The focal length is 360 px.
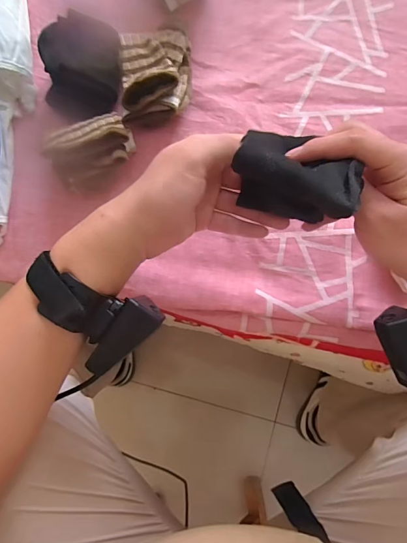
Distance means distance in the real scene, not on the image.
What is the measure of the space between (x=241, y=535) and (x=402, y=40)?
545mm

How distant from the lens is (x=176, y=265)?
1.301 feet

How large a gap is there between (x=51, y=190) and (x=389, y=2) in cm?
44.5

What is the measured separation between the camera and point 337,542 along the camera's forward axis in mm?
398

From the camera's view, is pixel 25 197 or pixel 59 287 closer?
pixel 59 287

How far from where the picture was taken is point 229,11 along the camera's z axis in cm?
42.6

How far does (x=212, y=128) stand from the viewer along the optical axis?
409 mm

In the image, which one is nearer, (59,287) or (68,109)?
(59,287)

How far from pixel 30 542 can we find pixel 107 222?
302mm

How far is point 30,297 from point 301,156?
22.5 cm

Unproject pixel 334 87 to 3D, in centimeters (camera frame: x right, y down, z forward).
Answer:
(14.8, -20.8, 41.3)

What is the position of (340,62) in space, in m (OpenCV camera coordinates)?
(0.156, -0.238, 0.415)

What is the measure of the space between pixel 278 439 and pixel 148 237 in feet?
2.424

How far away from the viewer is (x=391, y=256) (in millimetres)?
282

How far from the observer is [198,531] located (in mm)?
325

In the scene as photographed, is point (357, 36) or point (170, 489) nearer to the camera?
point (357, 36)

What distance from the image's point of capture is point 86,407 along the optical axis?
41.0 centimetres

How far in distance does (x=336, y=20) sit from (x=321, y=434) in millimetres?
718

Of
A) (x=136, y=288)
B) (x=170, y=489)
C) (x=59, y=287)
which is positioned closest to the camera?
(x=59, y=287)

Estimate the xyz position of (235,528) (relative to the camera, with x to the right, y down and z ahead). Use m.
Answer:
(0.030, 0.242, 0.344)

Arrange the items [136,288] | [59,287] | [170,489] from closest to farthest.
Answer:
[59,287], [136,288], [170,489]

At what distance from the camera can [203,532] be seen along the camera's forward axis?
32.5 cm

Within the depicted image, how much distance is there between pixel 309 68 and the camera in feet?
1.365
